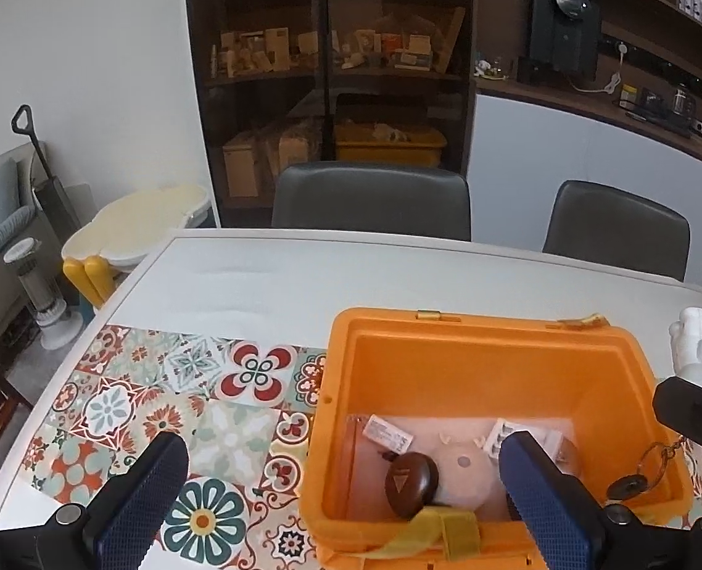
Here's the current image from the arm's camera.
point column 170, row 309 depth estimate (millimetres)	553
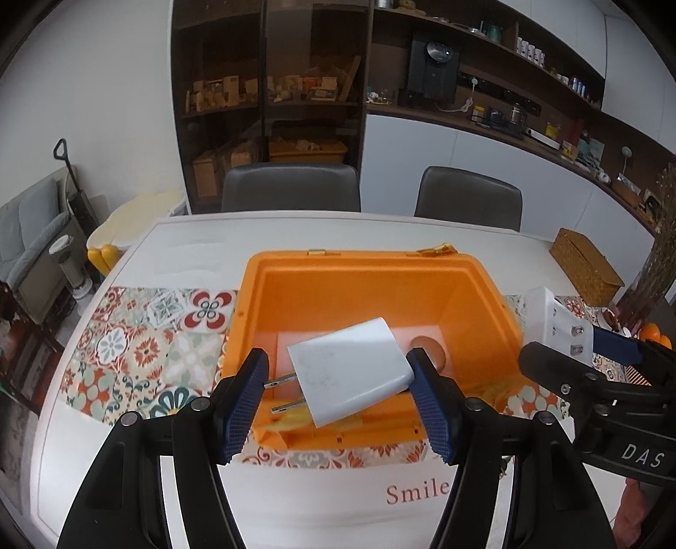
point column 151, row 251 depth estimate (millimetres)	540
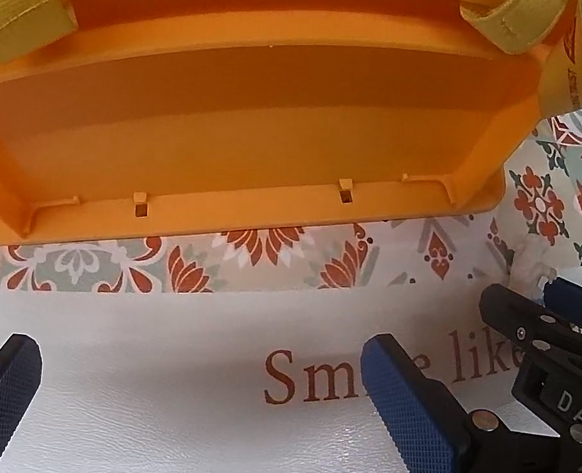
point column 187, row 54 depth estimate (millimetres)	97
